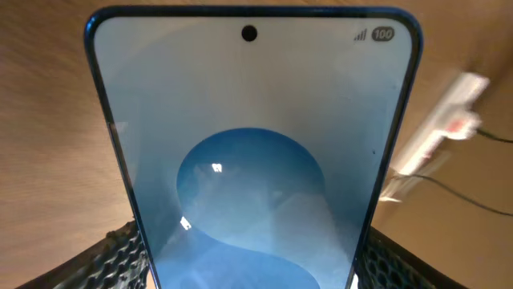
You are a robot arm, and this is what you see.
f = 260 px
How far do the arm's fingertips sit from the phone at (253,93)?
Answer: 56 millimeters.
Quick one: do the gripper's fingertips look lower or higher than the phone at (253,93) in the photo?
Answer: Lower.
